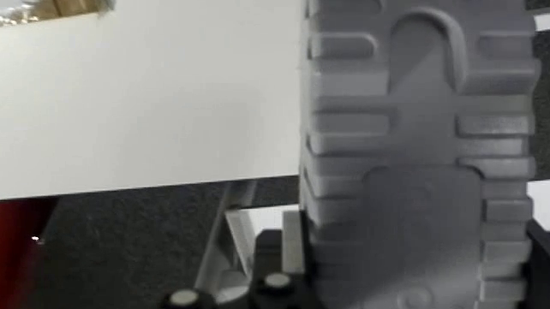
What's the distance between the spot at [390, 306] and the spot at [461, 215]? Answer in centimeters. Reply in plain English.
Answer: Straight-line distance, the spot at [390, 306] to the spot at [461, 215]: 2.7 cm.
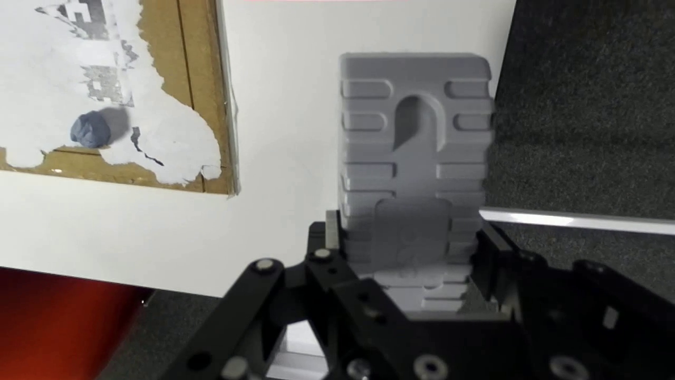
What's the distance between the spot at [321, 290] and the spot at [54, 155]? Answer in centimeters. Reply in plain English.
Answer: Straight-line distance, the spot at [321, 290] to the spot at [54, 155]: 32.7 cm.
